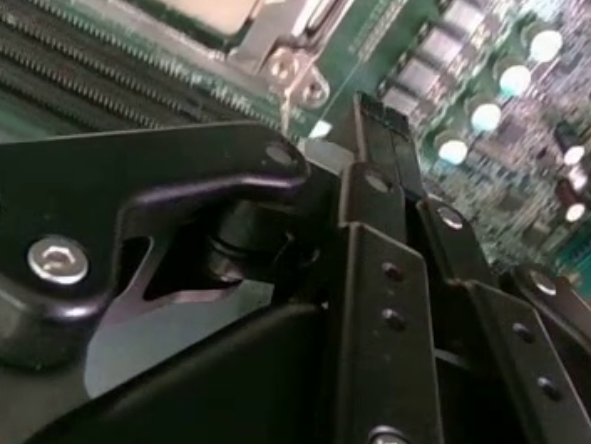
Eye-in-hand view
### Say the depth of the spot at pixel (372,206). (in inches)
4.5in

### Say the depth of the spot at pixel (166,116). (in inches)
8.0in

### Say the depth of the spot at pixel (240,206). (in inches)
4.3in

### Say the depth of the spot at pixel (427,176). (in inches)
8.3in

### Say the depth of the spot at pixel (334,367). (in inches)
3.0in

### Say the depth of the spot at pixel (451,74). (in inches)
7.4in

